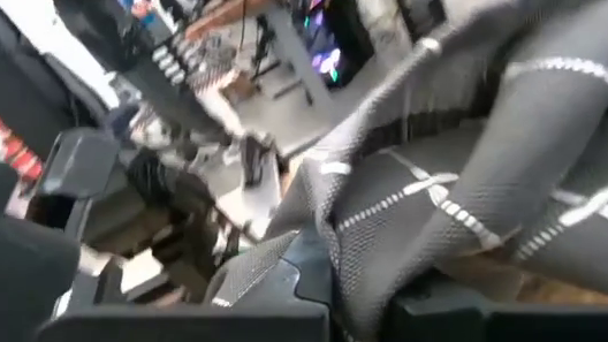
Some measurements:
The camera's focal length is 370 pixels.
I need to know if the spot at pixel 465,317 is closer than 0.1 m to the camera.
yes

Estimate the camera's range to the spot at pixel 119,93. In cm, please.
237.3 cm

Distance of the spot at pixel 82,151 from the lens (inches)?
5.5 in

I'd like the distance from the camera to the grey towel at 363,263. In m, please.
0.074 m

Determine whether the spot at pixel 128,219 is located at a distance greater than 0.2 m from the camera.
yes

